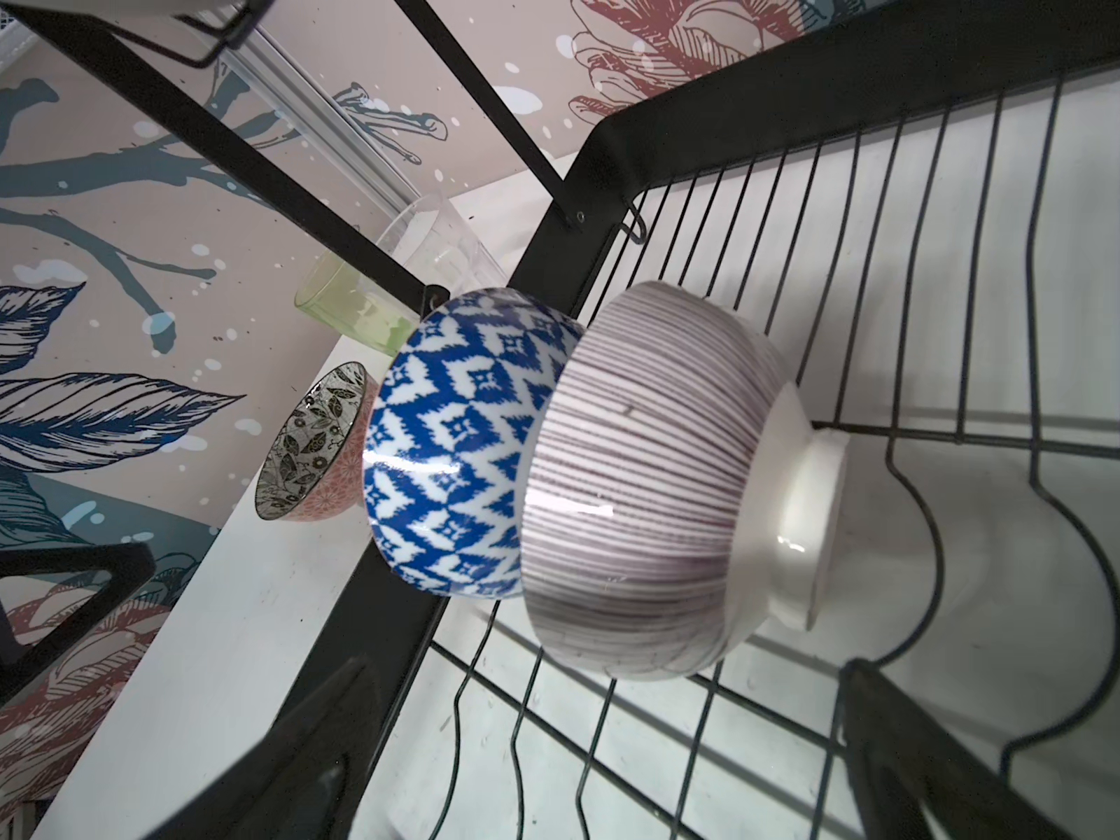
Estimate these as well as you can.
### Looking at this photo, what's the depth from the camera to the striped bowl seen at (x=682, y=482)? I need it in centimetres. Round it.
Close to 10 cm.

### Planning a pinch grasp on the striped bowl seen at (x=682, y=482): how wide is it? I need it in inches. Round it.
I'd say 3 in.

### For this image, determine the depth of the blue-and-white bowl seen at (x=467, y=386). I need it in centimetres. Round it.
Approximately 14 cm.

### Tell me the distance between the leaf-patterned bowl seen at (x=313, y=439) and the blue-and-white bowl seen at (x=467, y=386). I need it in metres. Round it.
Around 0.31 m.

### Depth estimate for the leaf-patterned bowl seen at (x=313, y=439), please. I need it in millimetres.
Its depth is about 385 mm.

